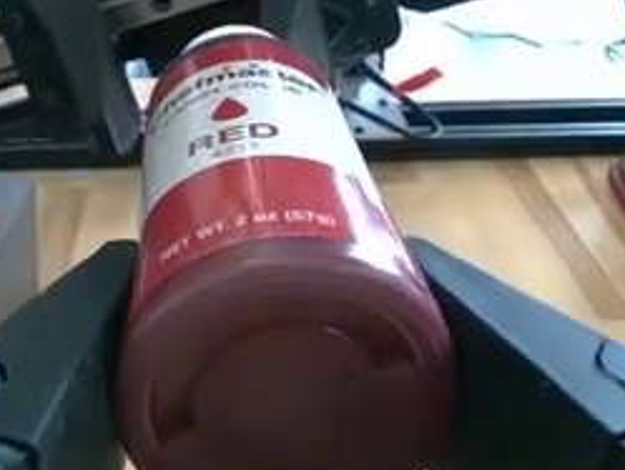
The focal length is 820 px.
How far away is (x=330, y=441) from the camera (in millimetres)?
88

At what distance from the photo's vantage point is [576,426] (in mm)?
69

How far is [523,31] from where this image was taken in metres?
3.241

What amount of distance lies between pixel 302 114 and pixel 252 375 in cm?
4.1

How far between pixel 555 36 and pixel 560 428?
3357 millimetres

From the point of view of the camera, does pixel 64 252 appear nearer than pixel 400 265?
No

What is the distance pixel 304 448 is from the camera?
0.088 m

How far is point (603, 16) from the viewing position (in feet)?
11.006

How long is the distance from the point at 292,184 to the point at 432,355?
23 millimetres

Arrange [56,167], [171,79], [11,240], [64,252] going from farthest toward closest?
[56,167] > [64,252] > [11,240] > [171,79]

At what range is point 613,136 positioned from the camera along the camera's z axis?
0.690 metres

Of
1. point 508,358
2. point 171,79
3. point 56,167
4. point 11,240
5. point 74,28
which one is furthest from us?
point 56,167

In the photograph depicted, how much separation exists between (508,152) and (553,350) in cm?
62.9

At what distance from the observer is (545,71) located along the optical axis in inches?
115.58

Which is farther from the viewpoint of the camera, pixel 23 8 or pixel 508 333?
pixel 23 8

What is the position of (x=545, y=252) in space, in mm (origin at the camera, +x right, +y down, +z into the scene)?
(154, 10, 579)

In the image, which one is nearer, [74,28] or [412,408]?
[412,408]

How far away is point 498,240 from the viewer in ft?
1.931

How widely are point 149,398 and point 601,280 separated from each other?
0.510 m

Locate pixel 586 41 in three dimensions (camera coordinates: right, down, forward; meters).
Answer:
(1.023, -0.737, 3.185)

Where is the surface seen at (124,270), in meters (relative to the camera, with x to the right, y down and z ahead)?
(-0.022, 0.004, 0.094)

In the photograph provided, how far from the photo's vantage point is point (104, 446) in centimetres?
8.4
